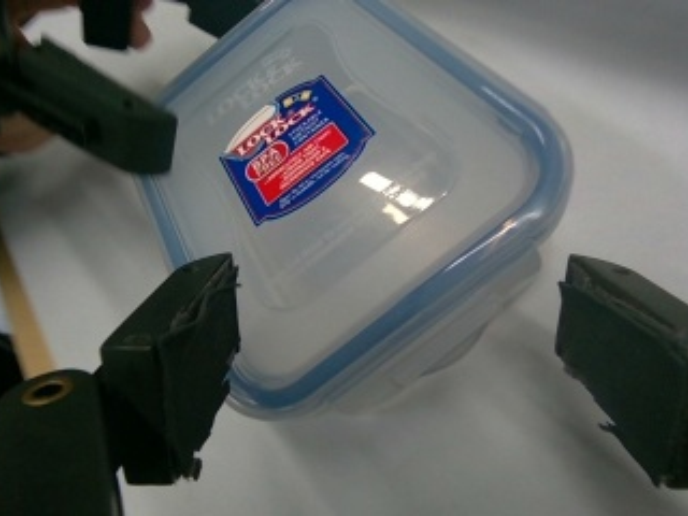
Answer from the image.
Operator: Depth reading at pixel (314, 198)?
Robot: ~116 mm.
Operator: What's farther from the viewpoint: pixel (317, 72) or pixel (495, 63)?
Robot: Pixel (495, 63).
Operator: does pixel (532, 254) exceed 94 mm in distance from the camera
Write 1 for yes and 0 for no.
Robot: 1
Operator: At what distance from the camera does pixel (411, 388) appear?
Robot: ~138 mm.
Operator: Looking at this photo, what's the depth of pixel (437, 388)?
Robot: ~135 mm.
